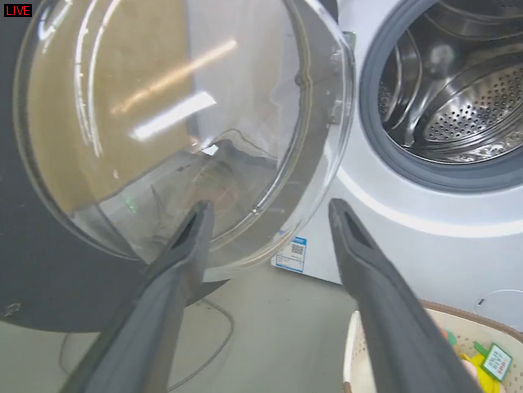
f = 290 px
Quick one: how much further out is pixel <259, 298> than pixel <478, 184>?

Approximately 0.23 metres.

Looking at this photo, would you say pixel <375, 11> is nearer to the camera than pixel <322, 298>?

Yes

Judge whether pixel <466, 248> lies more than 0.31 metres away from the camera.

Yes

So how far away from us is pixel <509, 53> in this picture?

It's roughly 0.62 metres from the lens.

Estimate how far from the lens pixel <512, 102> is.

It's about 0.65 metres away.

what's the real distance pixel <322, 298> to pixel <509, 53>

roughly 0.72 metres

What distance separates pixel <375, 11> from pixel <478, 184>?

I get 0.32 metres.

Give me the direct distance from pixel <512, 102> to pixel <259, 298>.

Around 0.77 metres.

